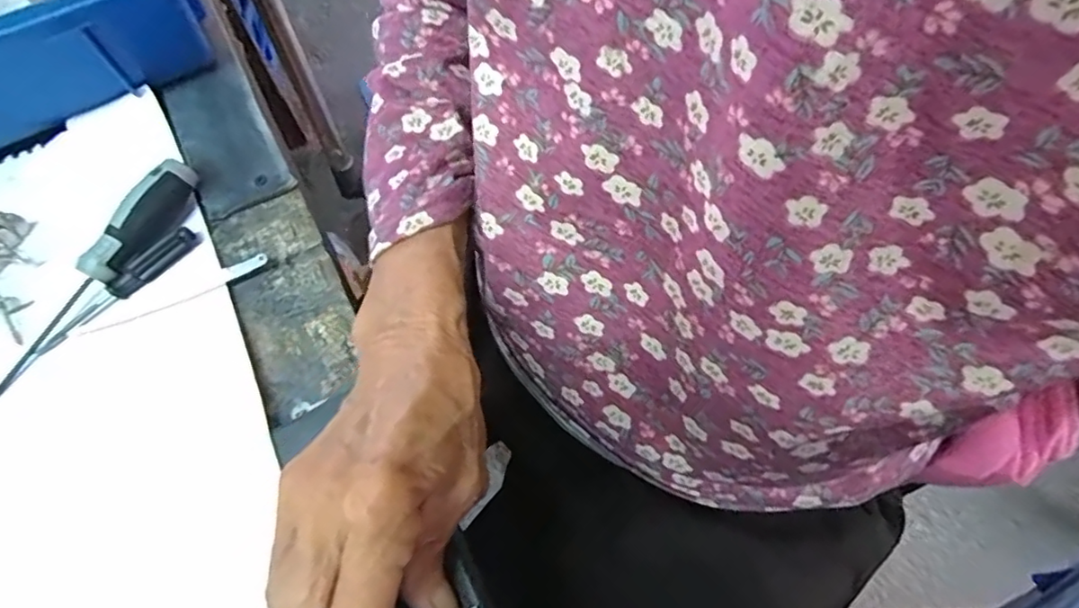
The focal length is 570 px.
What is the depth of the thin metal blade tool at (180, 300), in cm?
30.0
